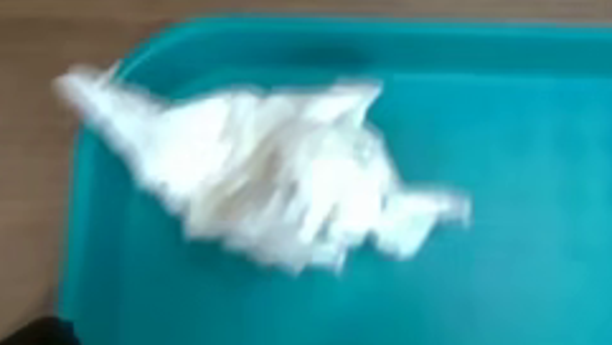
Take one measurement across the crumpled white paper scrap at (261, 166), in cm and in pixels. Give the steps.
True size ≈ 5.0 cm
Edge pixels: (256, 263), (265, 93)
Size in the image = sqrt((265 - 256)^2 + (263 - 93)^2) = 170 px
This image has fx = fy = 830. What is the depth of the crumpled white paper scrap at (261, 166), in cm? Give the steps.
Depth = focal length * true size / size in the image = 830 * 5.0 / 170 = 24.4 cm
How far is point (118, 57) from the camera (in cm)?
28.0
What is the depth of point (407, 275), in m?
0.266
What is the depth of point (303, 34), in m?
0.272
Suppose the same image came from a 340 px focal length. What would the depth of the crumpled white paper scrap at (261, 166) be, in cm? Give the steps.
Depth = focal length * true size / size in the image = 340 * 5.0 / 170 = 10.0 cm
